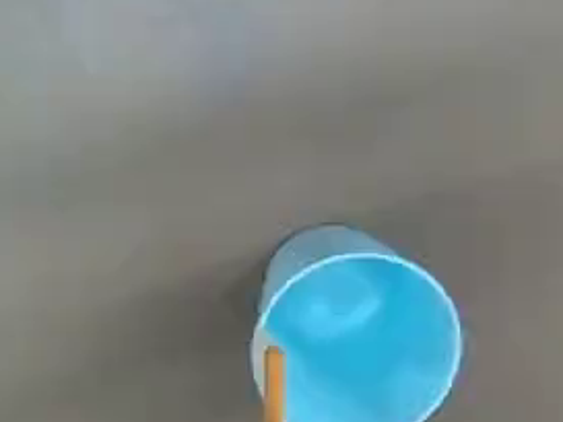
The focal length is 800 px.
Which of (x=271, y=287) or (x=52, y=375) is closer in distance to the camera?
(x=271, y=287)

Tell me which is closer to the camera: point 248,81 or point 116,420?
point 248,81

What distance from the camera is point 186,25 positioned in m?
0.333

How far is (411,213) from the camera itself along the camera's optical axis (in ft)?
1.172

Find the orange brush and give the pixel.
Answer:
(275,420)

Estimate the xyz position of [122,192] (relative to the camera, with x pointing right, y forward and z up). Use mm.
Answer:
(-67, 346, 7)

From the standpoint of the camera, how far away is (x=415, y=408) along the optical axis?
294 mm

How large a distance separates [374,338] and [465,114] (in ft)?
0.348

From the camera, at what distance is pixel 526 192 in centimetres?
36.0

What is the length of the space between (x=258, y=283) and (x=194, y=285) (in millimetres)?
28

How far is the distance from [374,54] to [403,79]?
0.016m

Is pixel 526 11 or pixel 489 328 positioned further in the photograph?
pixel 489 328

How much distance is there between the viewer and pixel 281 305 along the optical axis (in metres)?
0.356

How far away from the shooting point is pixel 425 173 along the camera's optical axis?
1.161ft

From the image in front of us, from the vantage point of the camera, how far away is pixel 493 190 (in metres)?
0.358

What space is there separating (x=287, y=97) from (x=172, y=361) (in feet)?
0.426

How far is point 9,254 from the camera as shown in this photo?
34.8 centimetres

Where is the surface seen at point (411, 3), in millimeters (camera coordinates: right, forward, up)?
(54, 338, 86)
